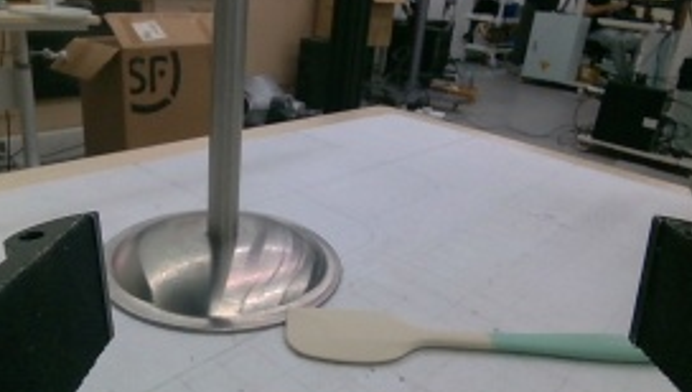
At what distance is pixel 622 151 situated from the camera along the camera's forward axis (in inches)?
126.08

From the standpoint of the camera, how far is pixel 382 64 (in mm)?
4086

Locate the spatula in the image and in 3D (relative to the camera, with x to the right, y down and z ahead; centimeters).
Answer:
(438, 342), at (4.8, 7.7, 29.2)

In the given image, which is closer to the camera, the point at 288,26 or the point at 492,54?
the point at 288,26

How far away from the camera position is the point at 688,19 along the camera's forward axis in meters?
3.252

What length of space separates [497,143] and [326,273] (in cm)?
42.4

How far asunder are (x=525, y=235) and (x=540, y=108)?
13.216 feet

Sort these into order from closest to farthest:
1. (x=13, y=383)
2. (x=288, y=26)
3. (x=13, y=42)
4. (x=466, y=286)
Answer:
1. (x=13, y=383)
2. (x=466, y=286)
3. (x=13, y=42)
4. (x=288, y=26)

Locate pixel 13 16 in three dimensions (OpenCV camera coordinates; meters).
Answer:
(-0.849, -0.459, 1.367)

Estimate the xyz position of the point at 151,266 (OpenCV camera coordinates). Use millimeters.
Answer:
(-113, 41, 314)

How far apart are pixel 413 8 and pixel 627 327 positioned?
403.7 cm

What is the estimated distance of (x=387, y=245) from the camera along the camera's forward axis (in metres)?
0.392

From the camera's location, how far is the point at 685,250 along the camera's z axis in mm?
86

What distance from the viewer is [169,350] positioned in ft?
0.845

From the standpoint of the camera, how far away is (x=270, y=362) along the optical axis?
0.852ft

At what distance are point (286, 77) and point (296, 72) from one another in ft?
0.292

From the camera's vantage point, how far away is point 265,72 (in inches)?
136.99

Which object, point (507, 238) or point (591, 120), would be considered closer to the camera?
point (507, 238)
